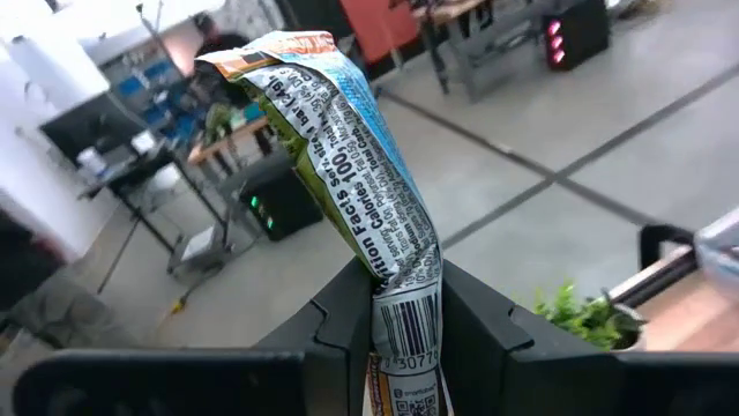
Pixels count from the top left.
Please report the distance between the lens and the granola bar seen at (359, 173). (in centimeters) 8.3 centimeters, roughly.
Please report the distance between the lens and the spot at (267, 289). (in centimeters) 256.2 centimeters, roughly.
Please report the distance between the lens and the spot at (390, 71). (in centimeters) 479.7 centimeters, roughly.
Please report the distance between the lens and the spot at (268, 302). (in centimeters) 244.9 centimeters, roughly.
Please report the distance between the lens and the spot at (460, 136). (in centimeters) 316.7 centimeters, roughly.
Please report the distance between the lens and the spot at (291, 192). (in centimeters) 289.2 centimeters, roughly.
